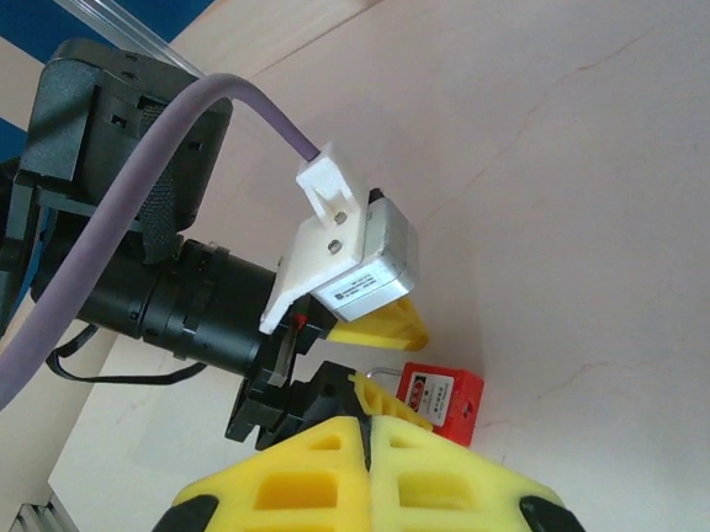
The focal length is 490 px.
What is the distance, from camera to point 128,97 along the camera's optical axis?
7.01 inches

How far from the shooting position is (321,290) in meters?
0.200

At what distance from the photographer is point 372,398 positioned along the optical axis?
228 millimetres

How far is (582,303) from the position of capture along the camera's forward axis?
25.5 centimetres

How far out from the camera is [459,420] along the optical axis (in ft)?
0.840

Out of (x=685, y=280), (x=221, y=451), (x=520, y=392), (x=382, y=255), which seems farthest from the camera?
(x=221, y=451)

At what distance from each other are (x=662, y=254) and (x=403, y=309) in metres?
0.140

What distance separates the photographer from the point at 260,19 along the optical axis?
719mm

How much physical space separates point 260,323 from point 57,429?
66.4 cm

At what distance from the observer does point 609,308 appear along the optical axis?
0.798ft

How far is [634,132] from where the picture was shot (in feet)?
0.915

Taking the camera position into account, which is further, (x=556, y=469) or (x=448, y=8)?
(x=448, y=8)

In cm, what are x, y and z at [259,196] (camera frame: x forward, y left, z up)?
(60.3, 11.8, 8.6)

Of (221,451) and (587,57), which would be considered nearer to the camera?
(587,57)

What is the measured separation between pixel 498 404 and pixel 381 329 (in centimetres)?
7.7

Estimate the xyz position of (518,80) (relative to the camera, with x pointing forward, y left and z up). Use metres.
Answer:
(0.369, -0.125, 0.142)

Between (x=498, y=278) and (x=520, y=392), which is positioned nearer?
(x=520, y=392)

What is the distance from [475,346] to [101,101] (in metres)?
0.227

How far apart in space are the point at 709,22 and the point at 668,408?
0.225 meters

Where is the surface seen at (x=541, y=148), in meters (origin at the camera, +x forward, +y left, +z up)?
(0.322, -0.125, 0.079)

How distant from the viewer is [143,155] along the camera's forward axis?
4.45 inches

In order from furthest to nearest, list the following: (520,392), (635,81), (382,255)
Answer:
(635,81) > (520,392) > (382,255)

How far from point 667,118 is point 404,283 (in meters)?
0.195
